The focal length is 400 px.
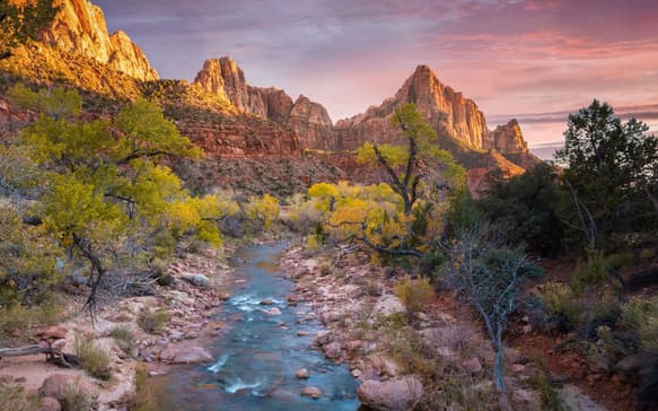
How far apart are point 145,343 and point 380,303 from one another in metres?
7.25

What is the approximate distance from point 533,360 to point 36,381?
909 cm

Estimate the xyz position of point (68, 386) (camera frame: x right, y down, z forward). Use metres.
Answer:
(-4.25, 2.96, 5.89)

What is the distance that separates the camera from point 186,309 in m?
12.7

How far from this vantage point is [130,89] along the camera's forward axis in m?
51.9

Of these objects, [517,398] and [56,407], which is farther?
[517,398]

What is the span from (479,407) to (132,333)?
766cm

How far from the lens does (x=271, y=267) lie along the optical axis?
77.5 feet

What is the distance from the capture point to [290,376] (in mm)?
9078

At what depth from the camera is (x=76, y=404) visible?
226 inches

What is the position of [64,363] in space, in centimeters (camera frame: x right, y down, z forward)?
(-519, 310, 709)

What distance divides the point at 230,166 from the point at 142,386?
5615 centimetres

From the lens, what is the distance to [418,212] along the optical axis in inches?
719

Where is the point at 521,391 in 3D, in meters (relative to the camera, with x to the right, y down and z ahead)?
(3.20, 3.18, 7.51)

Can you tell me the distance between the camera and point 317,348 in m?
10.8

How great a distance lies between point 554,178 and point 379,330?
34.6 feet

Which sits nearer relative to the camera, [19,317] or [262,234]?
[19,317]

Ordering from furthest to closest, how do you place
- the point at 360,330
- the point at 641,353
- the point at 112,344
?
the point at 360,330, the point at 112,344, the point at 641,353

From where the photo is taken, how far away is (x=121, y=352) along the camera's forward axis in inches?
341

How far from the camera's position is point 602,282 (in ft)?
33.3

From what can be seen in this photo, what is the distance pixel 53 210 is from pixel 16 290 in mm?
4984

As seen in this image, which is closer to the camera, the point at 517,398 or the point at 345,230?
the point at 517,398

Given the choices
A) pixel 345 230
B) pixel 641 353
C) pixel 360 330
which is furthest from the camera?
pixel 345 230
